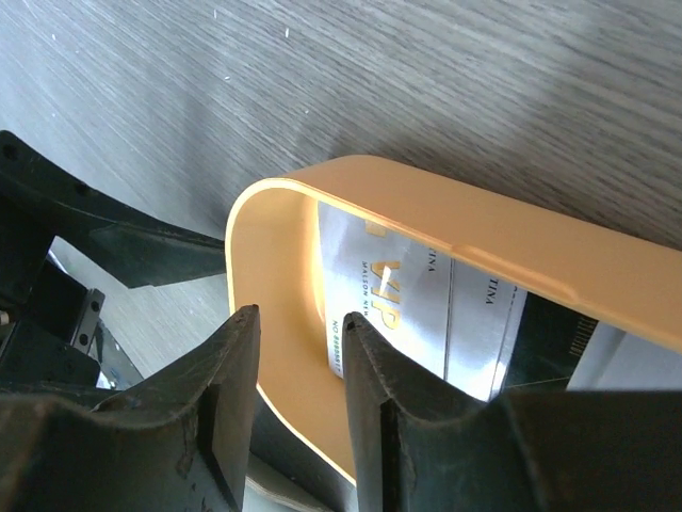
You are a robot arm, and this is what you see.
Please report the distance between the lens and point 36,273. 197 mm, roughly.
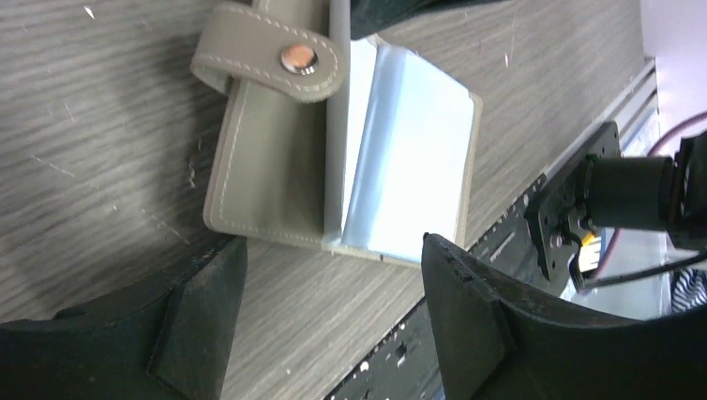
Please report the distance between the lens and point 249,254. 154 mm, roughly.
